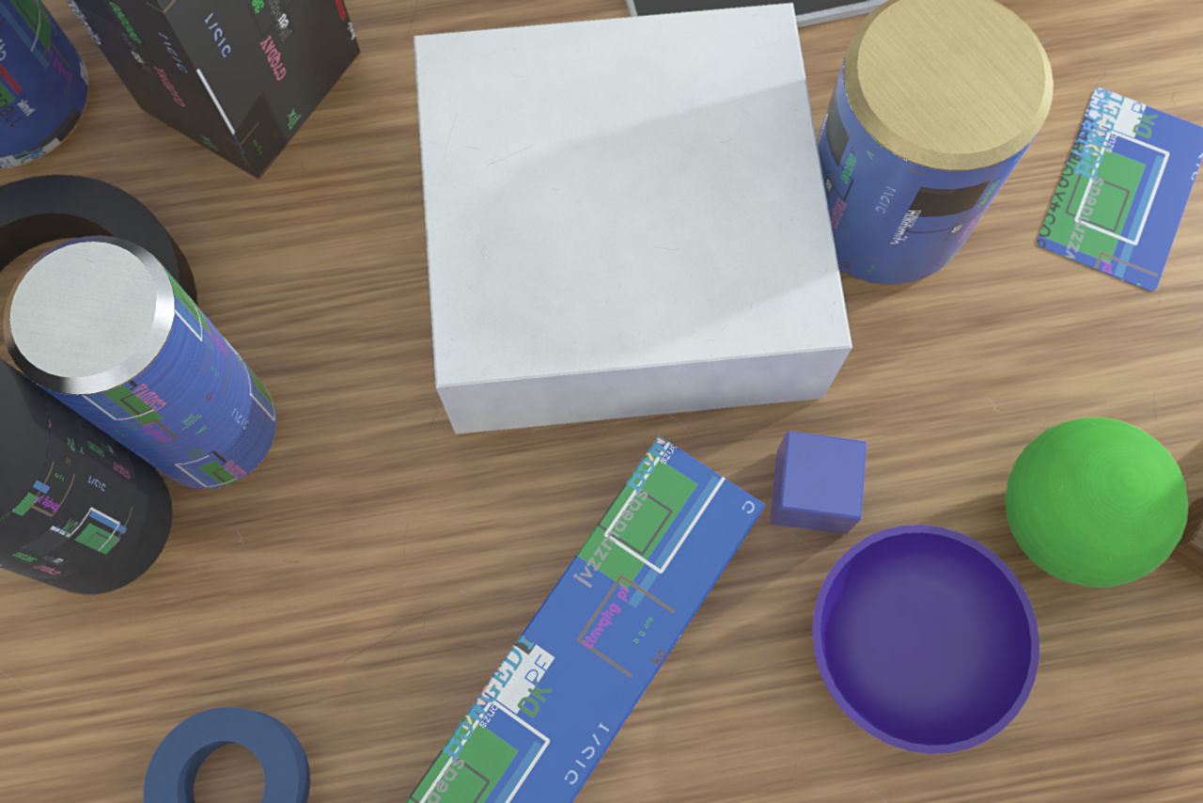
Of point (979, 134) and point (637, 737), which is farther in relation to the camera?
point (637, 737)

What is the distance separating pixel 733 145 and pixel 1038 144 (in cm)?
16.2

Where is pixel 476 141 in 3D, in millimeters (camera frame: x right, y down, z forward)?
(-48, -101, 471)

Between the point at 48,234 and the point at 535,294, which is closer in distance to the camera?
the point at 535,294

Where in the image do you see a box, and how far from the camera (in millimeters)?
(625, 219), 462 millimeters

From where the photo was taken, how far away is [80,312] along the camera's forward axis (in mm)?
375

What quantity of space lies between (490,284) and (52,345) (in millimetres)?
153

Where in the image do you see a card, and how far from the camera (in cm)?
(1123, 189), 53.5 cm

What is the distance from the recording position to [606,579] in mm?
447

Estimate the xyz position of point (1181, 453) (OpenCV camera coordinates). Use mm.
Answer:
(239, 21, 500)

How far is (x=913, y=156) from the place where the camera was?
42.1 cm

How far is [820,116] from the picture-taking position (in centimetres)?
54.7

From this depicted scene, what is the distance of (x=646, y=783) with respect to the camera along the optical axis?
0.461 metres

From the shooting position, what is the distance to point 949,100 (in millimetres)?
424

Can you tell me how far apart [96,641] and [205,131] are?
0.707ft

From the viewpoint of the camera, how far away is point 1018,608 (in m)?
0.458

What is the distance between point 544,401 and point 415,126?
0.156m

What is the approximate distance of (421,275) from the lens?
0.524 metres

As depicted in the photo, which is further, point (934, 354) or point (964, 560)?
point (934, 354)
